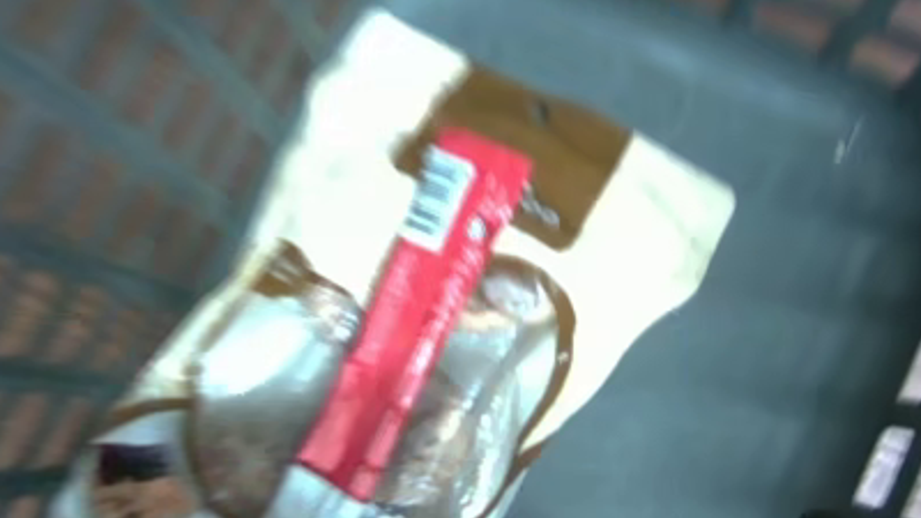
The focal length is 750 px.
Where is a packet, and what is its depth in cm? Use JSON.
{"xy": [602, 247], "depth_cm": 25.7}
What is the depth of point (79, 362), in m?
0.234
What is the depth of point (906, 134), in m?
0.256
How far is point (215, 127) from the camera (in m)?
0.242
